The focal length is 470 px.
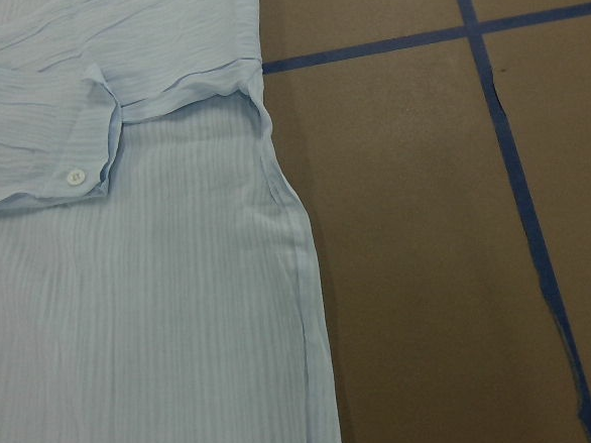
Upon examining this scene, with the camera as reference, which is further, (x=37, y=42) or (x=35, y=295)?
(x=37, y=42)

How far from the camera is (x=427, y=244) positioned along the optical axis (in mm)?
286

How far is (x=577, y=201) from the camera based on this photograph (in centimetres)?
28.1

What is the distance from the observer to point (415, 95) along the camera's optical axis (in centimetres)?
32.1

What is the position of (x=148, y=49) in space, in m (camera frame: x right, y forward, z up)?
(-0.115, 0.368, 0.135)

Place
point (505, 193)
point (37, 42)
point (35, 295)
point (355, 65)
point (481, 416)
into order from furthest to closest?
point (37, 42)
point (355, 65)
point (35, 295)
point (505, 193)
point (481, 416)

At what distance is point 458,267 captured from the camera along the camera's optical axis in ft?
0.913

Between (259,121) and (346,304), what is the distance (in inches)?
5.57

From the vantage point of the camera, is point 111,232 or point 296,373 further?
point 111,232

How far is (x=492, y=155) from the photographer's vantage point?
29.8cm

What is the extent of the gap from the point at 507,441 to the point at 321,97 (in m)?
0.241

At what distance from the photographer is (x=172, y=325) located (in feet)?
0.955

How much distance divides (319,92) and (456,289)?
0.538ft

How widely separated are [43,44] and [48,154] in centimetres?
11.0

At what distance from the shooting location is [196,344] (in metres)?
0.285

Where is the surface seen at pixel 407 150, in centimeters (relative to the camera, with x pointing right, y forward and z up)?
(7.5, 30.8, 4.7)

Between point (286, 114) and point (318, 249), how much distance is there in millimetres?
102

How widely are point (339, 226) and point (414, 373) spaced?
3.85 inches

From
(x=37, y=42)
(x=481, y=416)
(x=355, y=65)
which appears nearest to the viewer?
(x=481, y=416)

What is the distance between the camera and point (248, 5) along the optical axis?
1.154 feet

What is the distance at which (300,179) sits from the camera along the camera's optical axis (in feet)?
1.024

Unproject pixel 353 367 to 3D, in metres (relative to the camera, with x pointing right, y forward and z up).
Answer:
(0.033, 0.269, -0.084)
